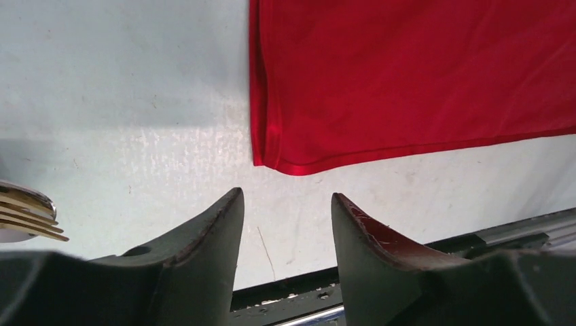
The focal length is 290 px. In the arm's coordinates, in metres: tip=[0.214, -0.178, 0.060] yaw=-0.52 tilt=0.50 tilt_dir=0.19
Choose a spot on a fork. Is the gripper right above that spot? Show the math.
Fork: pixel (24, 204)
Going straight down, the gripper lands at: (255, 150)
Gap right in the picture ≈ -0.114 m
Gap up in the picture ≈ 0.011 m (as if seen from straight overhead; perspective puts the point's pixel below the landing spot)
Picture right, in the arm's axes = (cos(yaw), sin(yaw)) = (cos(-0.52), sin(-0.52)) = (0.868, -0.497)
Picture up, in the arm's axes = (-sin(yaw), cos(yaw)) = (0.497, 0.868)
Move = gap right * picture right + gap up * picture up = -0.114 * (0.868, -0.497) + 0.011 * (0.497, 0.868) = (-0.093, 0.066) m
New position = tip + move = (0.214, -0.178) + (-0.093, 0.066) = (0.121, -0.112) m
Length of the move = sqrt((-0.093)^2 + 0.066^2) = 0.114 m
Lined up (within 0.02 m)? 0.114 >= 0.02, so no
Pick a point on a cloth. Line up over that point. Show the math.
Cloth: pixel (390, 78)
Going straight down, the gripper lands at: (255, 150)
Gap right in the picture ≈ 0.102 m
Gap up in the picture ≈ 0.035 m
Picture right, in the arm's axes = (cos(yaw), sin(yaw)) = (cos(-0.52), sin(-0.52)) = (0.868, -0.497)
Picture up, in the arm's axes = (-sin(yaw), cos(yaw)) = (0.497, 0.868)
Move = gap right * picture right + gap up * picture up = 0.102 * (0.868, -0.497) + 0.035 * (0.497, 0.868) = (0.106, -0.020) m
New position = tip + move = (0.214, -0.178) + (0.106, -0.020) = (0.320, -0.198) m
Length of the move = sqrt(0.106^2 + (-0.020)^2) = 0.108 m
Lined up to begin with (within 0.02 m)? 0.108 >= 0.02, so no
